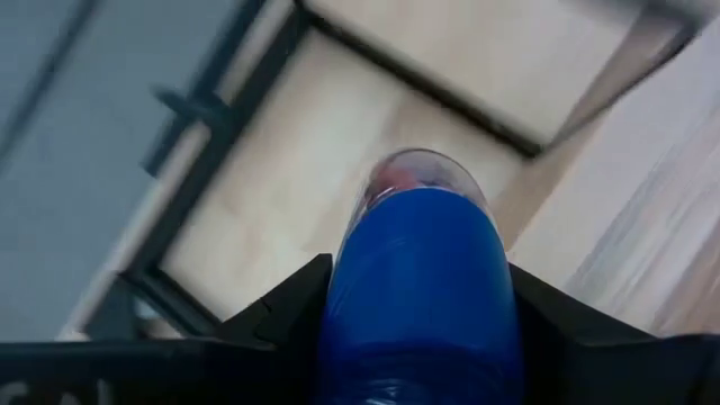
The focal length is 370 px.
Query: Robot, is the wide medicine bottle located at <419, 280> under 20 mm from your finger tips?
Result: no
